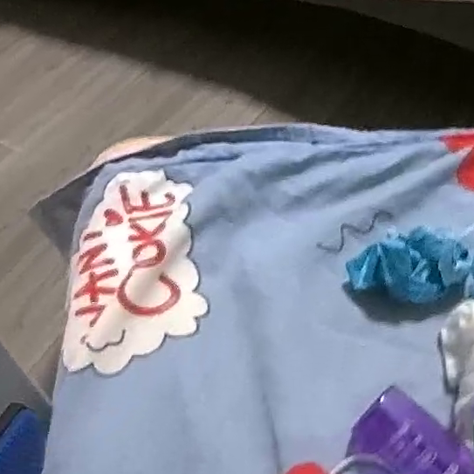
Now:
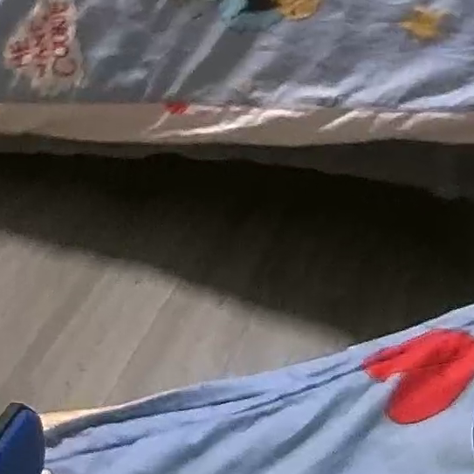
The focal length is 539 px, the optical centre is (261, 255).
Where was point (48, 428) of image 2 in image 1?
[166, 141]
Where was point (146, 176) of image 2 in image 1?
[243, 21]
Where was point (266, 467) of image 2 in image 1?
[353, 193]
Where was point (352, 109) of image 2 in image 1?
out of view
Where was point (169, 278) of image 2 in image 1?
[257, 104]
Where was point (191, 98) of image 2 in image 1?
out of view
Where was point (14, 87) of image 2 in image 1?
out of view
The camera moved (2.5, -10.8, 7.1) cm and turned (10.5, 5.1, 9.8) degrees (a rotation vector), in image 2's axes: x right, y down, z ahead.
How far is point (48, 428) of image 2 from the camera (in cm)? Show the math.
Match in image 1: (166, 141)
Lens distortion: too large to triangulate
Depth by eye: about 30.9 cm
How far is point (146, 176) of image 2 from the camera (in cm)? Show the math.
Match in image 1: (243, 21)
Lens distortion: too large to triangulate
Depth by eye: about 96.9 cm
